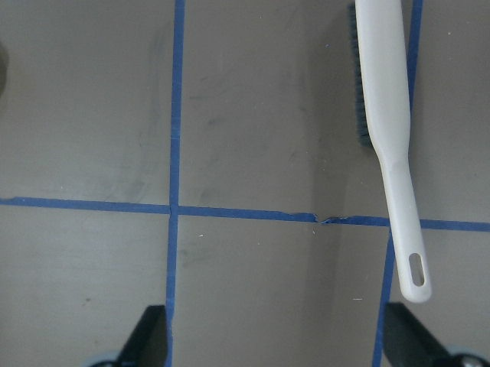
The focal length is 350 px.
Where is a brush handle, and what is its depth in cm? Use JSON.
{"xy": [412, 267], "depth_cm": 30.2}
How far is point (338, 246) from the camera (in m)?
0.385
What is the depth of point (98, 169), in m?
0.377
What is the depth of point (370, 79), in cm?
30.8
